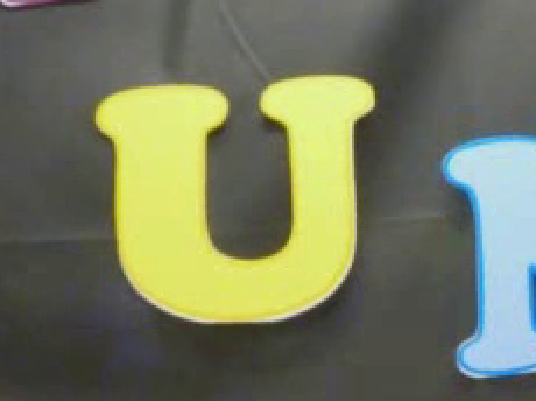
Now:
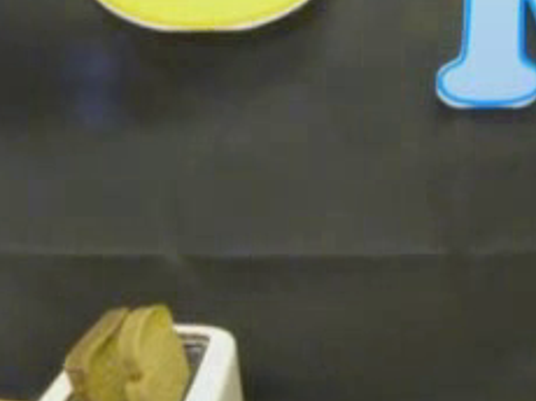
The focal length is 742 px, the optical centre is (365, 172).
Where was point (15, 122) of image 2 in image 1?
[70, 394]
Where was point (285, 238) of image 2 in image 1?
out of view
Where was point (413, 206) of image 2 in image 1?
out of view
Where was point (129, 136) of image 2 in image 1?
out of view
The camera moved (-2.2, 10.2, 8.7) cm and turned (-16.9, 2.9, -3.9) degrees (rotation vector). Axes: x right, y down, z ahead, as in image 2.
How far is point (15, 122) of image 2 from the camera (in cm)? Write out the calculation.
Same point in image 1: (70, 394)
Lens distortion: too large to triangulate
Estimated depth ≈ 81.8 cm
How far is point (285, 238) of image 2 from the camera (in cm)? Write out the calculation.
Same point in image 1: out of view, so can't triangulate
Estimated depth ≈ 85.4 cm
